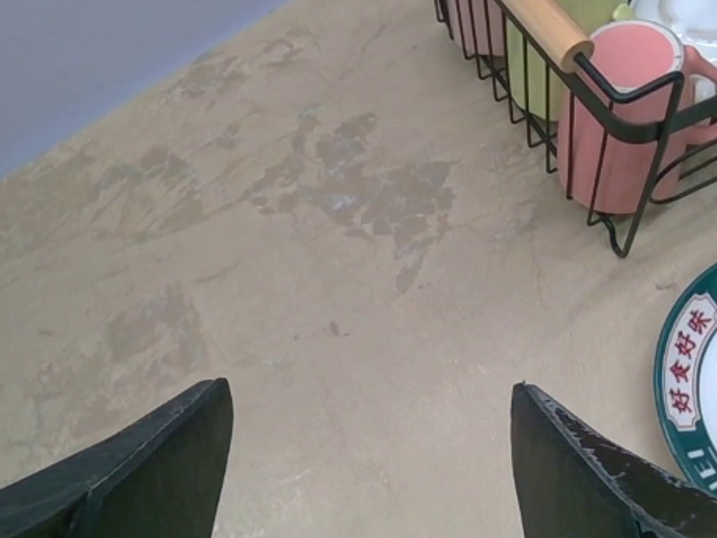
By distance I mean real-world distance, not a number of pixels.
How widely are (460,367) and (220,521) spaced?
0.19m

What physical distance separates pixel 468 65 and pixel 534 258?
197mm

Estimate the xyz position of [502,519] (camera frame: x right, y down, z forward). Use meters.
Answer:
(0.087, 0.151, 0.398)

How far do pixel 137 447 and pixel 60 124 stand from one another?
2.058 ft

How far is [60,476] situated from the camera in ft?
0.31

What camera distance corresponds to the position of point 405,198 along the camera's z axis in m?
0.53

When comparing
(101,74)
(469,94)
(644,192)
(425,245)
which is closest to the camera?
(644,192)

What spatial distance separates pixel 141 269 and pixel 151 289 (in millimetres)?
23

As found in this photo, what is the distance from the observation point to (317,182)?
1.821 feet

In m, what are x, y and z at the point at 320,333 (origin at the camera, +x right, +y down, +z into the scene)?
(-0.026, 0.046, 0.489)

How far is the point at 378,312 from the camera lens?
19.12 inches

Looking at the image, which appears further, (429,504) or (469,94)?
(469,94)

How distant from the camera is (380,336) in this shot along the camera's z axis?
1.562 feet

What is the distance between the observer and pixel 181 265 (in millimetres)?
551

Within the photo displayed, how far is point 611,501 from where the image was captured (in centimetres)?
7.9

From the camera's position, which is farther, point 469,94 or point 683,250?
point 469,94

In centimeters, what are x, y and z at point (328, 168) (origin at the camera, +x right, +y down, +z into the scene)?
(-2.3, -8.2, 56.0)

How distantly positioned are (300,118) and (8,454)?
0.35 meters

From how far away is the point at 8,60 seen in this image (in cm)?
60.0

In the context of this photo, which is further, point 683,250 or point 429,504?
point 683,250

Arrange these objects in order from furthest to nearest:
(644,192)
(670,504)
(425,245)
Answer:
(425,245)
(644,192)
(670,504)

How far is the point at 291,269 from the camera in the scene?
522 mm

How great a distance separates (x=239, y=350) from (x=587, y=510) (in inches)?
17.03
